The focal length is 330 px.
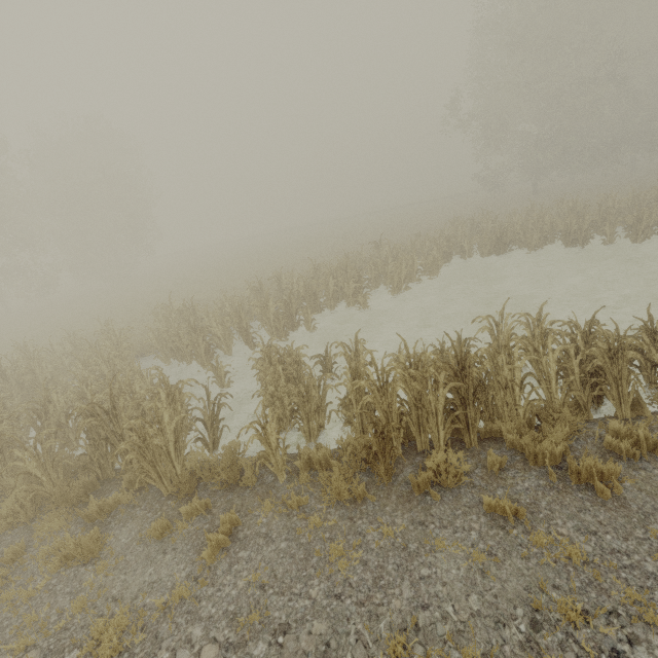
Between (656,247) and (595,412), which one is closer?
(595,412)

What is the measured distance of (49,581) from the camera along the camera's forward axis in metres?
4.88

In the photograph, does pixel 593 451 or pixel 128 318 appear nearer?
pixel 593 451

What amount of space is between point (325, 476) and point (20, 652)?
430cm

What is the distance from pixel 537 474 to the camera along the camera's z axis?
4.84 meters

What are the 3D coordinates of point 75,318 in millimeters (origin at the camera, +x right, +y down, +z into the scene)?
(-17284, -736, 22438)

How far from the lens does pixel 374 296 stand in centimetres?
1577

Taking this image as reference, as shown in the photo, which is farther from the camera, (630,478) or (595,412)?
(595,412)

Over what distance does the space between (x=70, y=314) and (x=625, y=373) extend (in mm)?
30907

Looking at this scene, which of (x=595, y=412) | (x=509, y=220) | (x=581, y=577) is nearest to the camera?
(x=581, y=577)

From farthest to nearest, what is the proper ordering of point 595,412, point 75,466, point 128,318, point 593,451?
point 128,318 → point 75,466 → point 595,412 → point 593,451

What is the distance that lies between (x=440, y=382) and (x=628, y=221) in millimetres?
14932

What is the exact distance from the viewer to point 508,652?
10.3ft

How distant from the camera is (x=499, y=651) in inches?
124

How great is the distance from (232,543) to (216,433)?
2.82m

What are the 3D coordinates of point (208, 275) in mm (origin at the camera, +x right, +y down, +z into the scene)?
(-10562, -4719, 28766)

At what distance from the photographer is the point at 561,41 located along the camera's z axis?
21.6 metres

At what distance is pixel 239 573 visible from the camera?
4410 mm

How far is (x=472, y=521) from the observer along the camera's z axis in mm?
4395

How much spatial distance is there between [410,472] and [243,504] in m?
2.81

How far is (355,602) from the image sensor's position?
12.5 ft
